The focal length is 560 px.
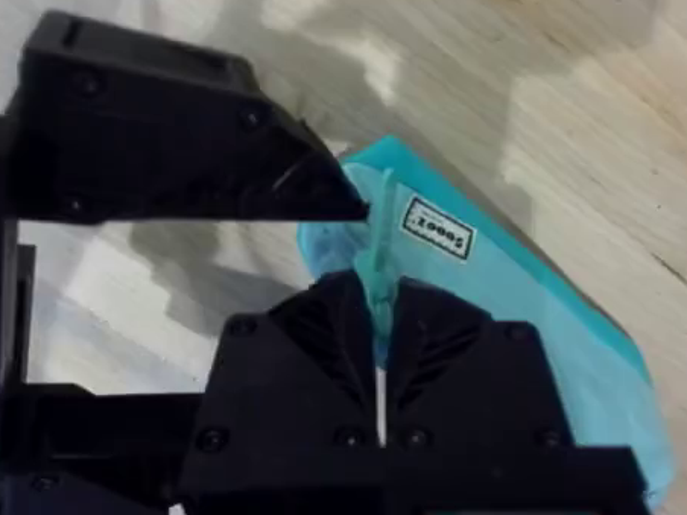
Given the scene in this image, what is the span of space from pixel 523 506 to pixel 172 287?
0.897 feet

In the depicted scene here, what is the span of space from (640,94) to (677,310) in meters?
0.126

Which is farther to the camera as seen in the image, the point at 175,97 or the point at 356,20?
the point at 356,20

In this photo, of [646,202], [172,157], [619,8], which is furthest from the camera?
[646,202]

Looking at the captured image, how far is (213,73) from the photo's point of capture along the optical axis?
0.135 meters

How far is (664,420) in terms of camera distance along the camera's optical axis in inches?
13.13

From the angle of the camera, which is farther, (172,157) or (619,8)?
(619,8)

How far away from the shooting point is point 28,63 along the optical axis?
4.38 inches

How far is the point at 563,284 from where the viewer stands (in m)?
0.290

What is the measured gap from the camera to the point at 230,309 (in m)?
0.335

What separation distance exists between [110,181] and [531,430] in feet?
0.356

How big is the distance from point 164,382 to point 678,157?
32.5 cm

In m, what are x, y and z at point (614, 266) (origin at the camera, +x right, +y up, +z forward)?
(0.152, -0.005, 0.304)

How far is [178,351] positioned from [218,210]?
223mm

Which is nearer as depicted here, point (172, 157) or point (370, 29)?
point (172, 157)

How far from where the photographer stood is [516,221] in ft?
0.986

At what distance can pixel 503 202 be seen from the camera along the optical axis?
29.8 centimetres

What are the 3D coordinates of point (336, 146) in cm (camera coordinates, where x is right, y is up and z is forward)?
(-0.3, 5.9, 29.7)

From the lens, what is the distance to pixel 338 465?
0.106 m

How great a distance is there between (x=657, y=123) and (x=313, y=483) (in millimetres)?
266

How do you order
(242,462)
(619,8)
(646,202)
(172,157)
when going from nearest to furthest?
(242,462), (172,157), (619,8), (646,202)

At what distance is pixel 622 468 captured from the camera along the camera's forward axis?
99 mm

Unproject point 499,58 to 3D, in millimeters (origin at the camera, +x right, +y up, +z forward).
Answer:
(79, 101, 274)
